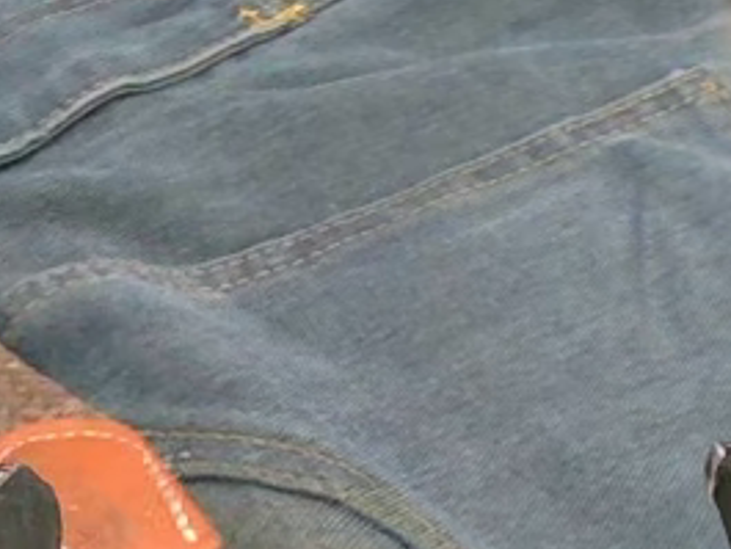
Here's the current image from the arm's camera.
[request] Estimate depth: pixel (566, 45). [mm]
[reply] 287 mm from the camera.
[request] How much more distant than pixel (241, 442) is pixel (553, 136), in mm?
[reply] Looks like 73 mm.
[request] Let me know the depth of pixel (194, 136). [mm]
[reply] Estimated at 262 mm.
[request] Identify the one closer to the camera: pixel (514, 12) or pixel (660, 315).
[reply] Pixel (660, 315), it seems.
